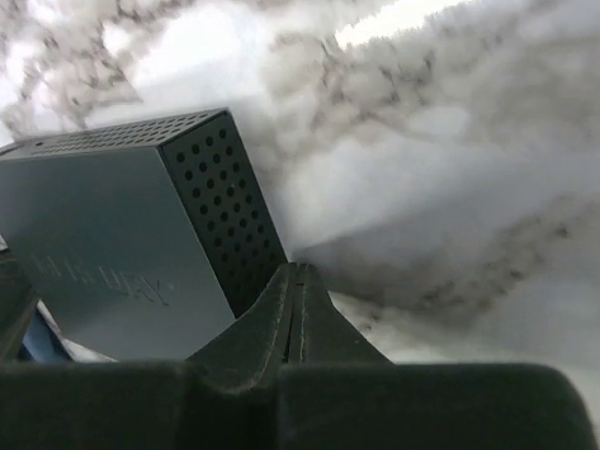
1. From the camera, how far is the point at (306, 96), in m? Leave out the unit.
0.117
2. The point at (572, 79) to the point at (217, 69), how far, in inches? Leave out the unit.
3.4
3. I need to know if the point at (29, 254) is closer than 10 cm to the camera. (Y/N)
N.
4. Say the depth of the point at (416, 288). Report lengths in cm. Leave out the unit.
12.8
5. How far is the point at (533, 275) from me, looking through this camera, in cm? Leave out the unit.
10.5
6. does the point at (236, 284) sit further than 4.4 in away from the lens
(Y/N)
Y.
